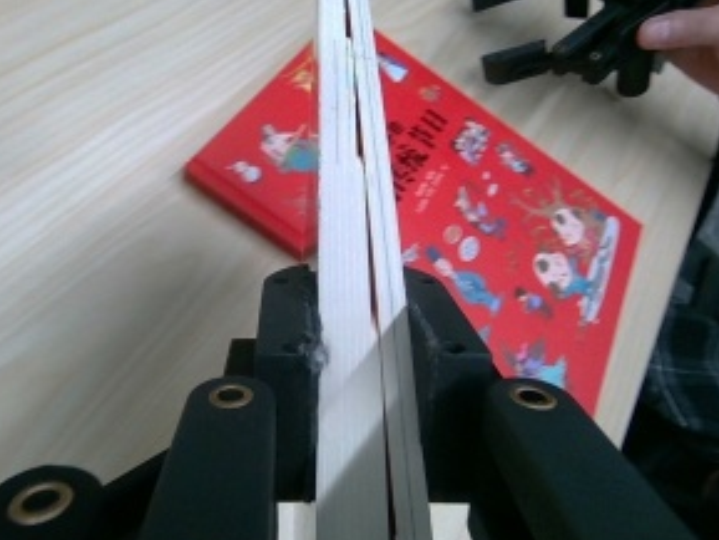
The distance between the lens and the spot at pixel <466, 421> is 80 mm.
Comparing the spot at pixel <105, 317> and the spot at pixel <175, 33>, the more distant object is the spot at pixel <175, 33>.
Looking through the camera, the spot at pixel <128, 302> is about 229 mm away.
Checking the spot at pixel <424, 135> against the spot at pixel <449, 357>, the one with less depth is the spot at pixel <449, 357>.
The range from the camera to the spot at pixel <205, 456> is 58 mm.
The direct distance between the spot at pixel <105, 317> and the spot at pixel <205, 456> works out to 188 mm.
